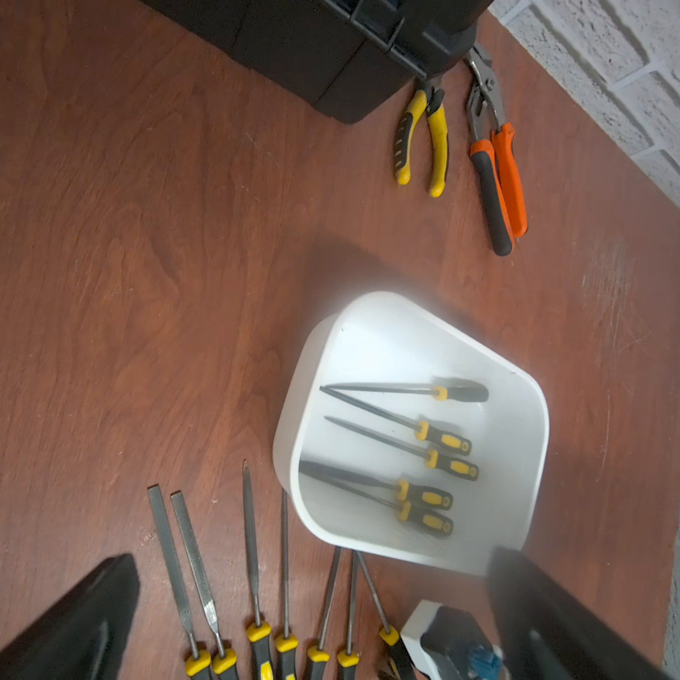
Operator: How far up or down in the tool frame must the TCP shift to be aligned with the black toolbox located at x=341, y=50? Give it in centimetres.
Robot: 13.8 centimetres up
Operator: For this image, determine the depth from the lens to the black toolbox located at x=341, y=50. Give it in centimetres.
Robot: 24.5 centimetres
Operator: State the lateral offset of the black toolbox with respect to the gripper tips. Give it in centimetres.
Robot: 1.7 centimetres right
